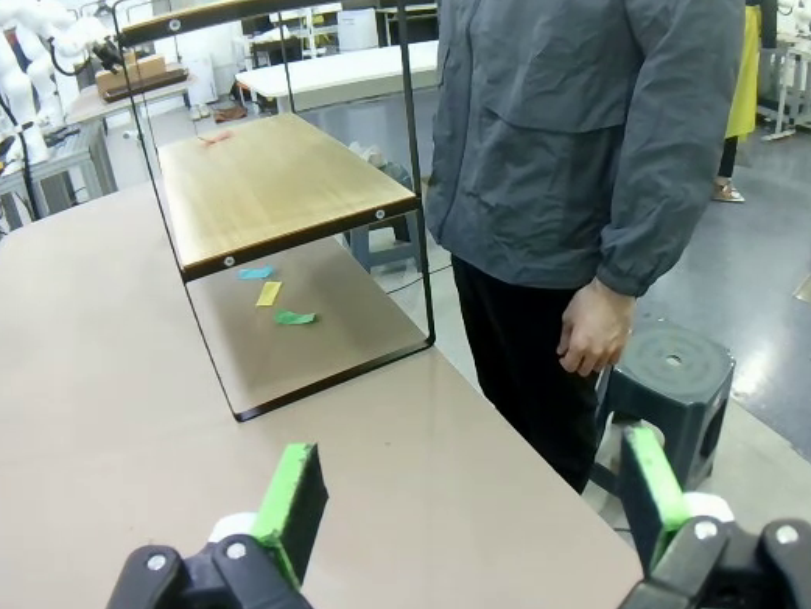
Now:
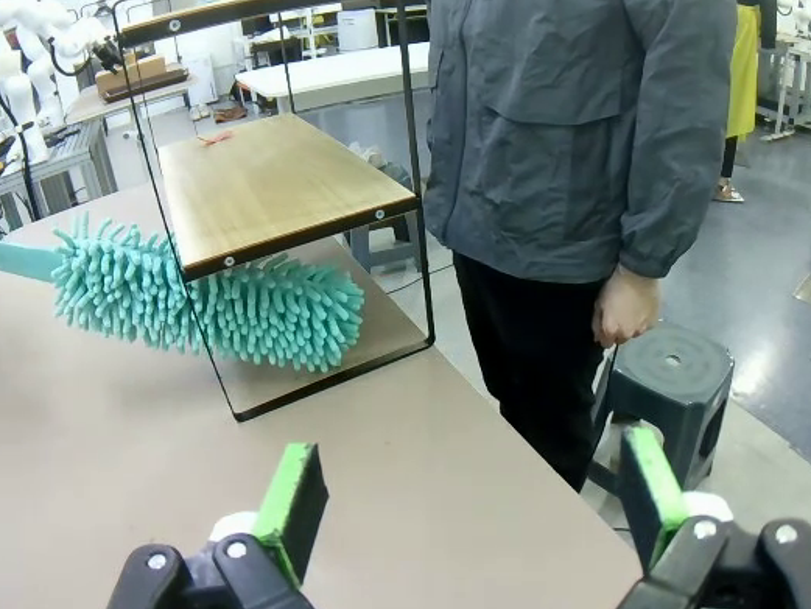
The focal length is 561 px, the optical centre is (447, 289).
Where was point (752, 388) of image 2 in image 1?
[753, 388]
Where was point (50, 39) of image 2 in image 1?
[50, 39]
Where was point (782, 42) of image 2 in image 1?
[782, 42]
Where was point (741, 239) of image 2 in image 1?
[741, 238]
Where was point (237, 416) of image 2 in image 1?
[237, 416]
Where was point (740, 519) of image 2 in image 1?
[740, 519]
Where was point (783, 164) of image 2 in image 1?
[784, 164]
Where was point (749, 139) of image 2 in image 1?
[750, 139]
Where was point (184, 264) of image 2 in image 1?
[184, 263]
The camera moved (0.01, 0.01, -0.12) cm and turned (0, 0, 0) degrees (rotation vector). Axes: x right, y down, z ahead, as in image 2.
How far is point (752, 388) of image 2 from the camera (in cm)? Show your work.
Same point in image 1: (753, 388)
Lens distortion: too large to triangulate
Estimated depth ~ 152.2 cm
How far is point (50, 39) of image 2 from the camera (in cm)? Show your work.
Same point in image 1: (50, 39)
Lens distortion: too large to triangulate
Estimated depth ~ 175.3 cm
